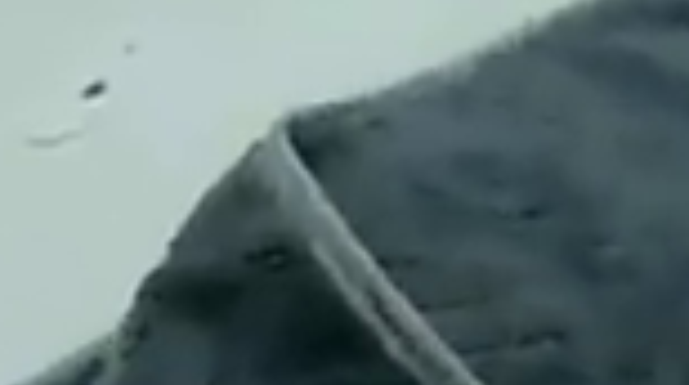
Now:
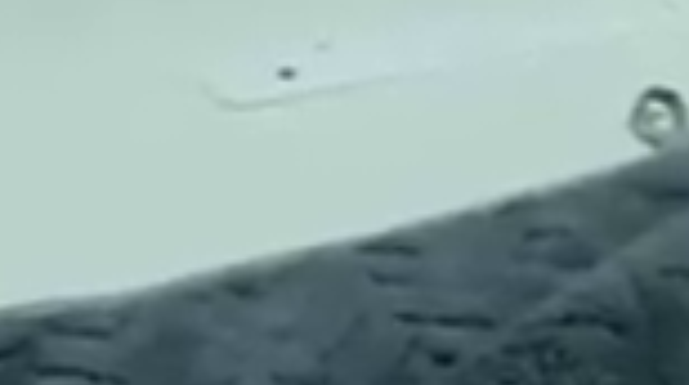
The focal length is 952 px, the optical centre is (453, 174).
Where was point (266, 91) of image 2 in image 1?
[78, 116]
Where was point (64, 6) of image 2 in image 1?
out of view
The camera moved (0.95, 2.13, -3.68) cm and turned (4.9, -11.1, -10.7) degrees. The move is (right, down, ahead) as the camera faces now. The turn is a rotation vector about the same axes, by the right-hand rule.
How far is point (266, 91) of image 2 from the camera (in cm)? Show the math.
Same point in image 1: (78, 116)
Lens distortion: too large to triangulate
Depth by eye ≈ 38.5 cm
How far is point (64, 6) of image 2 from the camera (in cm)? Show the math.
Same point in image 1: out of view, so can't triangulate
Depth by eye ≈ 51.4 cm
